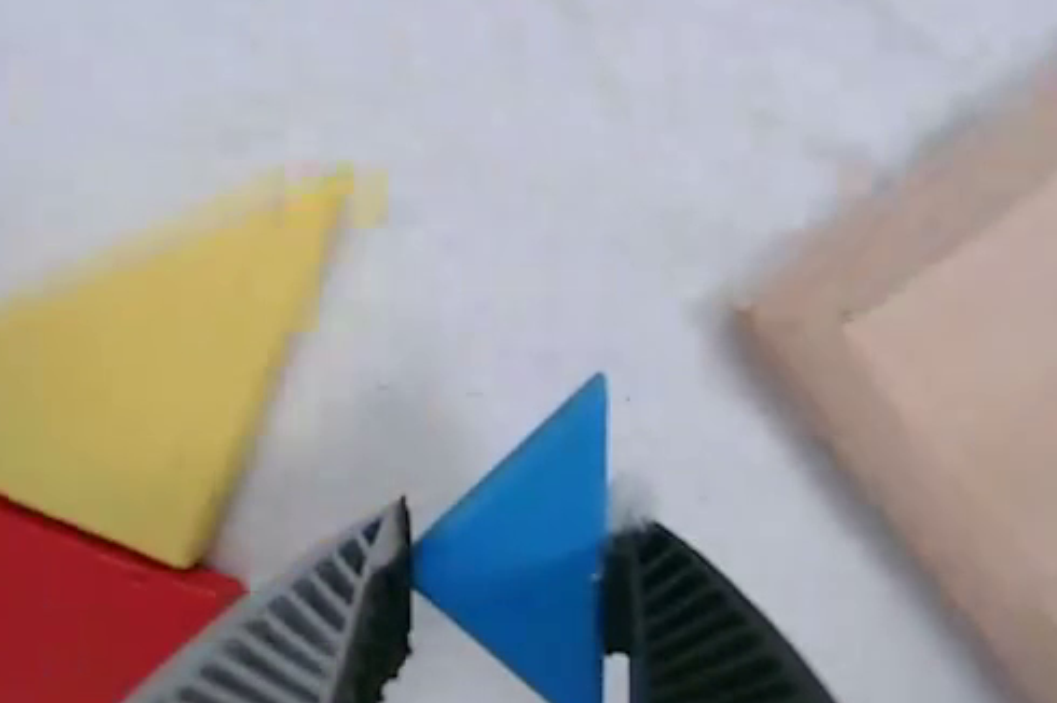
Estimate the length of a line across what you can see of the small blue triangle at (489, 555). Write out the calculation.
True size ≈ 2.2 cm
Edges: (415, 554), (598, 557)
Apparent size = √((598 - 415)² + (557 - 554)²) = 183 px
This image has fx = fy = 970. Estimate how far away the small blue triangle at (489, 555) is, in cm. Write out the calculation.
Distance from the camera = focal length × true size / apparent size = 970 × 2.2 / 183 = 11.7 cm
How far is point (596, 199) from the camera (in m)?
0.147
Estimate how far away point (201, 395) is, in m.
0.148
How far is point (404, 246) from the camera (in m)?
0.150
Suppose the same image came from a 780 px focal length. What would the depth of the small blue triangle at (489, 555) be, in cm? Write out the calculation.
Distance from the camera = focal length × true size / apparent size = 780 × 2.2 / 183 = 9.4 cm
